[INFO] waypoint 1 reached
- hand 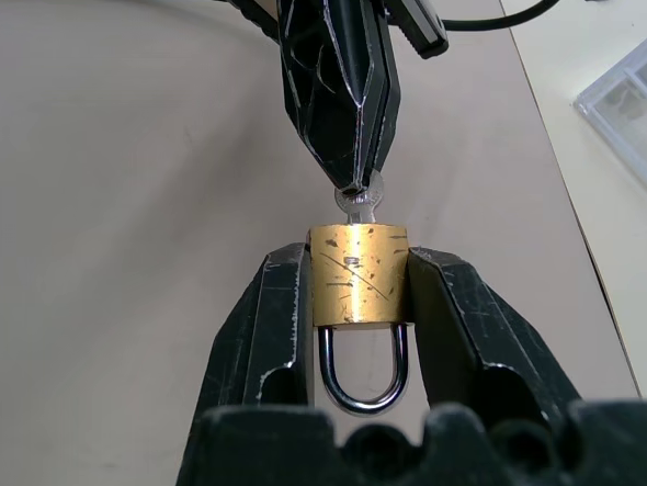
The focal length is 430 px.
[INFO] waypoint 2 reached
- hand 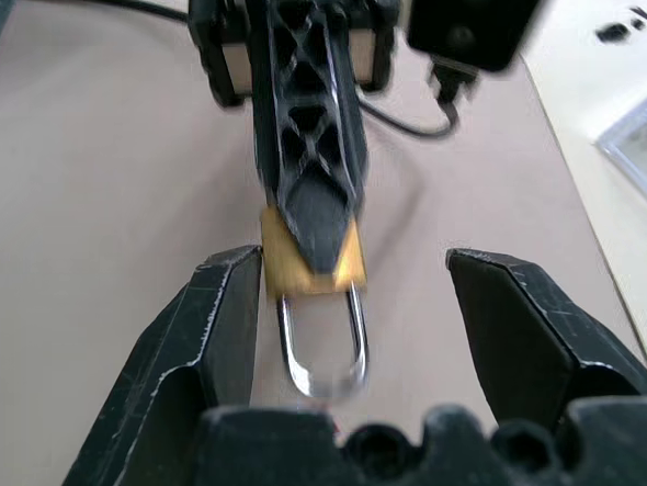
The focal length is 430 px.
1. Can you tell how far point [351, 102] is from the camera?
Approximately 11.4cm
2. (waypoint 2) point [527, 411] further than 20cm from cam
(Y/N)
N
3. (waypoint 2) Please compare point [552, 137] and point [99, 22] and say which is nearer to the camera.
Point [99, 22]
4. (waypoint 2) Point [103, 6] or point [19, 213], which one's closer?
Point [19, 213]
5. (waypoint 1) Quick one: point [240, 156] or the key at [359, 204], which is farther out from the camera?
Point [240, 156]
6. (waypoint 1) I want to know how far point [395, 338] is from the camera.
Approximately 10.2cm
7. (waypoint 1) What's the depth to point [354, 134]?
Approximately 10.9cm
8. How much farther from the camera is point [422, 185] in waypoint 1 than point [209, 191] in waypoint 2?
4.0cm
